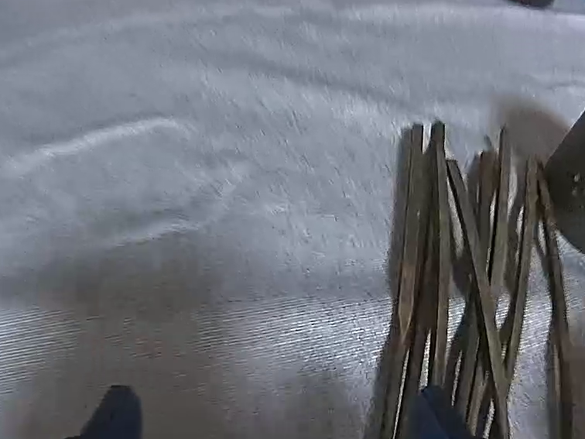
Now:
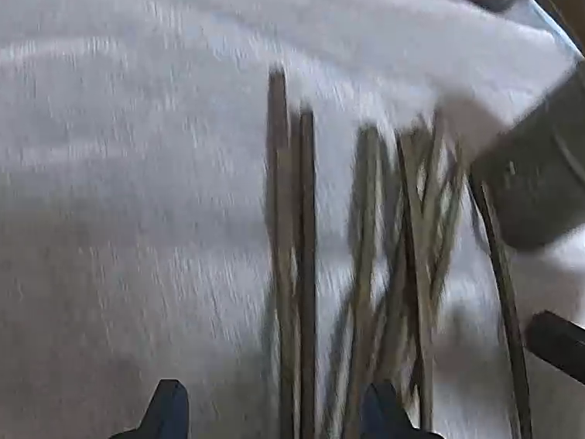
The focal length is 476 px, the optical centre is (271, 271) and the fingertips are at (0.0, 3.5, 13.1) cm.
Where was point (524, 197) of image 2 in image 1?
out of view
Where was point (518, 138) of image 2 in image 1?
[581, 143]
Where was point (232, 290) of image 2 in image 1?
[316, 343]
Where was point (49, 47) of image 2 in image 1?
[114, 132]
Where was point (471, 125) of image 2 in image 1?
[537, 136]
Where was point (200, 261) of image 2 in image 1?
[286, 320]
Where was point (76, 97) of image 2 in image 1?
[149, 177]
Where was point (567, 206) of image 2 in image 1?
out of view
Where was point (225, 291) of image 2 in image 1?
[309, 344]
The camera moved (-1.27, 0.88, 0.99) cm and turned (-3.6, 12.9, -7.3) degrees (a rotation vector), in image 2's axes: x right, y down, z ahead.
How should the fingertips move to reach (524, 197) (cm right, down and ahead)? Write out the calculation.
In image 1: out of view, so can't triangulate
Depth by eye ≈ 22.8 cm
Right of the camera ≈ 13.6 cm
Down from the camera ≈ -4.0 cm
From the fingertips = (right, down, depth) − fingertips = (13.6, -4.0, 22.8) − (0.0, 3.5, 13.1) = (13.6, -7.5, 9.7) cm
Would closing now pinch that exact spot? no
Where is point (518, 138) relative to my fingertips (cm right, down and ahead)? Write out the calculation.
In image 1: (581, 143)
Lens distortion: too large to triangulate
Depth by eye ≈ 22.2 cm
Right of the camera ≈ 13.2 cm
Down from the camera ≈ -7.1 cm
From the fingertips = (right, down, depth) − fingertips = (13.2, -7.1, 22.2) − (0.0, 3.5, 13.1) = (13.2, -10.6, 9.1) cm
Would closing now pinch that exact spot? no
